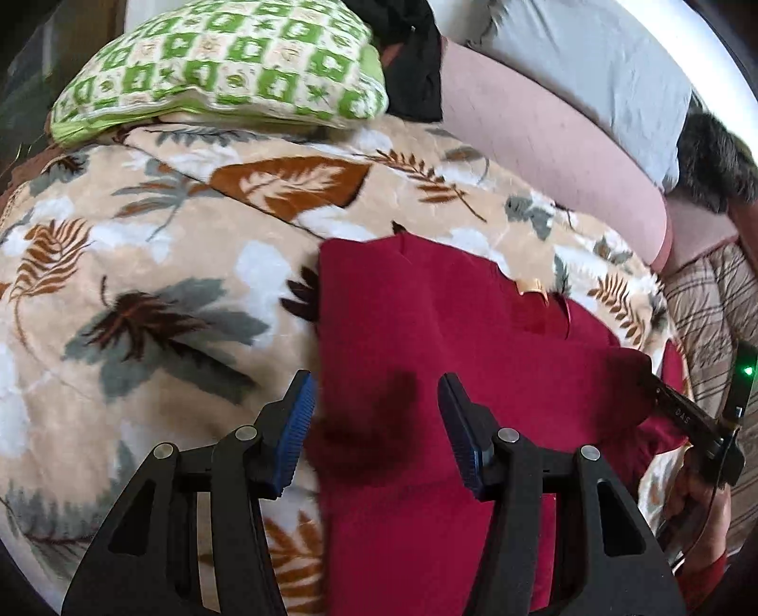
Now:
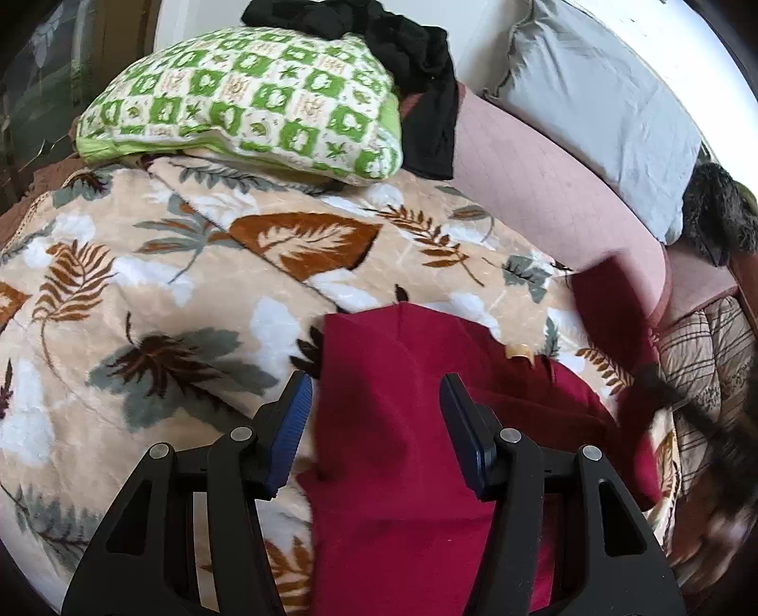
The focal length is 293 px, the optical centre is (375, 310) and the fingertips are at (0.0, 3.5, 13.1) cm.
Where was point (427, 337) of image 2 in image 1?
[433, 271]
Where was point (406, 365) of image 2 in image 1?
[413, 298]
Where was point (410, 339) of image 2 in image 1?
[415, 272]
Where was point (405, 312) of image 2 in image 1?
[408, 244]
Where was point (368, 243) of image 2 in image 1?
[359, 182]
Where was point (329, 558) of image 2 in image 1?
[343, 536]
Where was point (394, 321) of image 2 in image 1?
[395, 253]
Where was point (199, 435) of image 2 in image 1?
[181, 397]
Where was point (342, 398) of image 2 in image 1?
[345, 339]
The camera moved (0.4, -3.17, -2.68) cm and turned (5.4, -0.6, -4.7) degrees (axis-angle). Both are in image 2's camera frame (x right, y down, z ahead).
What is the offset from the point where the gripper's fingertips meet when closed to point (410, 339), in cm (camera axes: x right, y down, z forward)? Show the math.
Same point in image 1: (415, 272)
Lens distortion: small
Without the rotation = (415, 272) rotated by (-5.4, 0.6, 4.7) degrees = (420, 303)
Disparity in y = 303 − 339 = -36 px
Pixels from centre = 303 − 310 = -7 px
Depth = (focal length × move down − pixels from centre × move ahead) ÷ disparity = (293 × (-3.17) − (-7) × (-2.68)) ÷ (-36) = (-928.81 − 18.76) ÷ (-36) = -947.57 ÷ (-36) = 26.3 cm
Right of the camera = (x − centre x) × depth ÷ focal length = (410 − 375) × 26.3 ÷ 293 = 3.1 cm
Down from the camera = (y − centre y) × depth ÷ focal length = (339 − 310) × 26.3 ÷ 293 = 2.6 cm
From the fingertips = (right, down, depth) − fingertips = (3.1, 2.6, 26.3) − (0.0, 3.5, 13.1) = (3.1, -0.9, 13.2) cm
If I closed now, would that point be between the fingertips? no
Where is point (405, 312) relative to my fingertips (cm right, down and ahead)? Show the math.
Same point in image 1: (408, 244)
Lens distortion: small
Without the rotation = (408, 244) rotated by (-5.4, 0.6, 4.7) degrees = (415, 275)
Disparity in y = 275 − 312 = -37 px
Pixels from centre = 275 − 310 = -35 px
Depth = (focal length × move down − pixels from centre × move ahead) ÷ disparity = (293 × (-3.17) − (-35) × (-2.68)) ÷ (-37) = (-928.81 − 93.8) ÷ (-37) = -1022.61 ÷ (-37) = 27.6 cm
Right of the camera = (x − centre x) × depth ÷ focal length = (405 − 375) × 27.6 ÷ 293 = 2.8 cm
Down from the camera = (y − centre y) × depth ÷ focal length = (312 − 310) × 27.6 ÷ 293 = 0.2 cm
From the fingertips = (right, down, depth) − fingertips = (2.8, 0.2, 27.6) − (0.0, 3.5, 13.1) = (2.8, -3.3, 14.5) cm
If I closed now, would that point be between the fingertips? no
